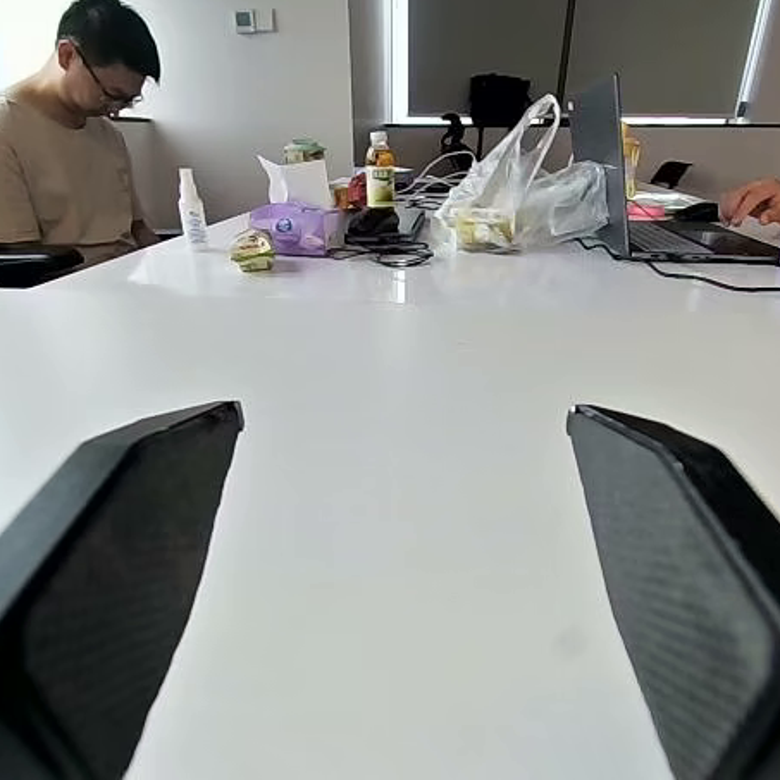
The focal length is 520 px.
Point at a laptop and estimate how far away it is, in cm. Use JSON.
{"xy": [679, 241], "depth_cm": 84.7}
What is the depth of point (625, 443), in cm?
7.8
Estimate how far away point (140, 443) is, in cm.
7.0
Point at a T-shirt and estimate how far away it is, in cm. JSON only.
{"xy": [43, 181], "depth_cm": 113.0}
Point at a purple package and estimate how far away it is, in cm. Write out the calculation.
Pixel: (303, 229)
Opposite edges: (257, 229), (341, 229)
Size in pixels = 341 - 257 = 84 px
Actual size ≈ 12.4 cm
Depth = focal length · actual size / size in pixels = 520 · 12.4 / 84 = 76.8 cm
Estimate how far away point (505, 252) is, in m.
0.797
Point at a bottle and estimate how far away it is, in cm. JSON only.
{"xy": [379, 159], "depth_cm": 103.0}
